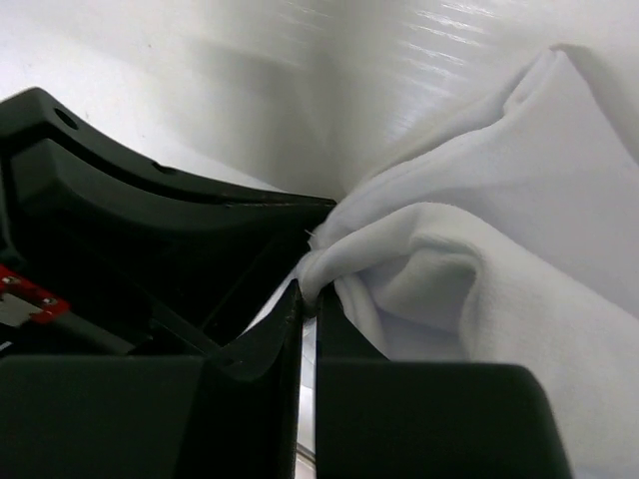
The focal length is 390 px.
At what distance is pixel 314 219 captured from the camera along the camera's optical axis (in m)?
0.166

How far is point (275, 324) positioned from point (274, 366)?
0.093 ft

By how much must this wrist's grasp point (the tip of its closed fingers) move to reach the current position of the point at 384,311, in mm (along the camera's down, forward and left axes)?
(12, 12, -29)

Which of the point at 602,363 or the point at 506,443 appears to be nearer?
the point at 506,443

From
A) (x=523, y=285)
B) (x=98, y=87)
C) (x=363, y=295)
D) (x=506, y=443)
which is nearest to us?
(x=506, y=443)

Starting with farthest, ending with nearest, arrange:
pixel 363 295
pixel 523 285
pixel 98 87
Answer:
pixel 98 87
pixel 363 295
pixel 523 285

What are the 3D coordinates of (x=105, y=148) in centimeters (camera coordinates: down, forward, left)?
(-2.7, 11.6, 6.7)

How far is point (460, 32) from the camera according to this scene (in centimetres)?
11.4

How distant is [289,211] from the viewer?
0.508 ft

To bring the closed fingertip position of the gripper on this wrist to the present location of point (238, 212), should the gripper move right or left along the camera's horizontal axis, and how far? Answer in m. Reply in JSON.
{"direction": "left", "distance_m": 0.026}

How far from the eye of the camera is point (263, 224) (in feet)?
0.471

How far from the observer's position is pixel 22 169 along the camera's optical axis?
0.289 ft

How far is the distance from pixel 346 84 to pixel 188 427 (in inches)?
5.22

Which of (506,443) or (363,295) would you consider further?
(363,295)

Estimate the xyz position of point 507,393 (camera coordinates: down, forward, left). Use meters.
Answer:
(0.013, 0.032, -0.015)

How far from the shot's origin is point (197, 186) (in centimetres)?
13.8

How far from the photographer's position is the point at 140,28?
176mm

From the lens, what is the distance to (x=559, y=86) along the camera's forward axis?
0.108 meters

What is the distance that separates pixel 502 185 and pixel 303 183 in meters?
0.087

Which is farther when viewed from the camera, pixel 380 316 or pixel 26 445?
pixel 380 316

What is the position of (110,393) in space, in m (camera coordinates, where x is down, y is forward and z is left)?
(0.013, 0.032, 0.018)

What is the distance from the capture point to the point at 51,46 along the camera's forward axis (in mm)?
218

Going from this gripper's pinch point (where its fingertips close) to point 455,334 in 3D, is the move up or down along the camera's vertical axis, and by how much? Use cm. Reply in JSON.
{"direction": "down", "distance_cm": 2.0}

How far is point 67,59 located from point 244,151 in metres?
0.124

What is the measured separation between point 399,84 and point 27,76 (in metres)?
0.252

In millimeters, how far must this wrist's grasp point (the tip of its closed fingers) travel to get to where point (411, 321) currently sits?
44

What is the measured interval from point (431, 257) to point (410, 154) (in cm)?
3.9
